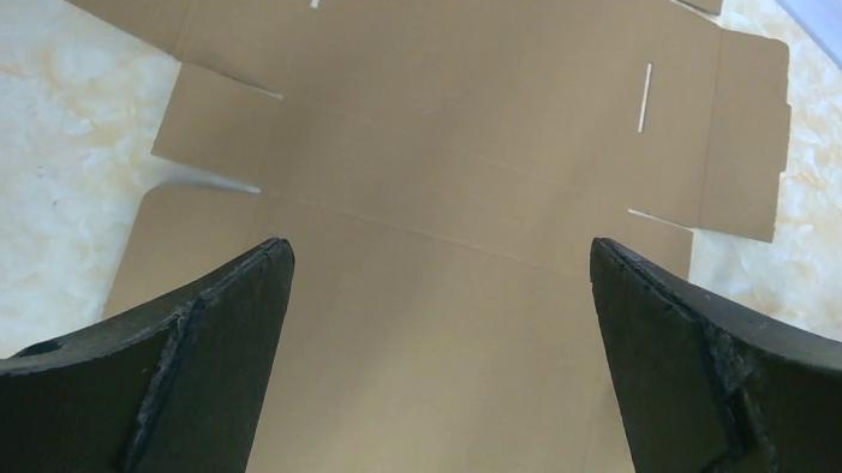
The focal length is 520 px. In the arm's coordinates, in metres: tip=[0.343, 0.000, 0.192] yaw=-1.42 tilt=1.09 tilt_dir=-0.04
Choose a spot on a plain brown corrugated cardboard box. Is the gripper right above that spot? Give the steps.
Plain brown corrugated cardboard box: at (464, 143)
Where the gripper would land: (340, 267)
Gap right in the picture ~ 0.079 m
Gap up in the picture ~ 0.083 m
Picture right, in the arm's axes = (cos(yaw), sin(yaw)) = (cos(-1.42), sin(-1.42)) = (0.150, -0.989)
Picture up, in the arm's axes = (-sin(yaw), cos(yaw)) = (0.989, 0.150)
Move = gap right * picture right + gap up * picture up = 0.079 * (0.150, -0.989) + 0.083 * (0.989, 0.150) = (0.094, -0.066) m
New position = tip + move = (0.343, 0.000) + (0.094, -0.066) = (0.437, -0.066) m
Distance to move = sqrt(0.094**2 + (-0.066)**2) = 0.115 m
Lined up (within 0.02 m)? 0.115 >= 0.02, so no
